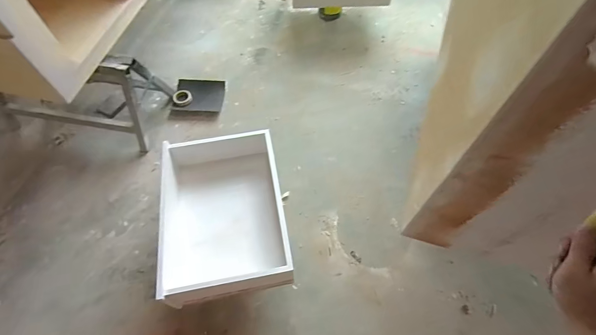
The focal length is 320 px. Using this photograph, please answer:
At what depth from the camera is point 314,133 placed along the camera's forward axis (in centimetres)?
168.0

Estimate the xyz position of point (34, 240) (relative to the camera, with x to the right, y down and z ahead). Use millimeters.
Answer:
(-1167, 323, 1422)

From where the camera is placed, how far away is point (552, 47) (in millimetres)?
357

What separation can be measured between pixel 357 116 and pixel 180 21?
1389mm

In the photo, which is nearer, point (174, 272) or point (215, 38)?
point (174, 272)

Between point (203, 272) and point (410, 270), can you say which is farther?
point (410, 270)

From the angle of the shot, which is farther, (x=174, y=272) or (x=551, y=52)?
(x=174, y=272)

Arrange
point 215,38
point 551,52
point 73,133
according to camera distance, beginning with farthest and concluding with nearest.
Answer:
point 215,38, point 73,133, point 551,52

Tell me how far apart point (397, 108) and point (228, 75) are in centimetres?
99.2

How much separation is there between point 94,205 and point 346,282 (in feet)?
3.950

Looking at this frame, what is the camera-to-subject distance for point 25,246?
4.627ft

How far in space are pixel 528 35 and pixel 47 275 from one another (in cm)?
177.3

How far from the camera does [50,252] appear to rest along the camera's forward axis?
1405 mm

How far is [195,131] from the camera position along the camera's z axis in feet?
5.788

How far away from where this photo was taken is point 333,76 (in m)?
2.184

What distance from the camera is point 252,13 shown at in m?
2.163

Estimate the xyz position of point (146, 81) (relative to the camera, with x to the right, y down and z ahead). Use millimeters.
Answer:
(-723, -411, 1532)

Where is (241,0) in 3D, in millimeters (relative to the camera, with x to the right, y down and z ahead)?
(-384, -1132, 2180)

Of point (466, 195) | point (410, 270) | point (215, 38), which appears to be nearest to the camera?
point (466, 195)

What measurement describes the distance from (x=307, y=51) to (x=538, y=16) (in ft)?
6.209

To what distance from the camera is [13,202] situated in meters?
1.511

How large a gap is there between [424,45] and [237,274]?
181.5cm

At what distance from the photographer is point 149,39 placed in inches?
79.75
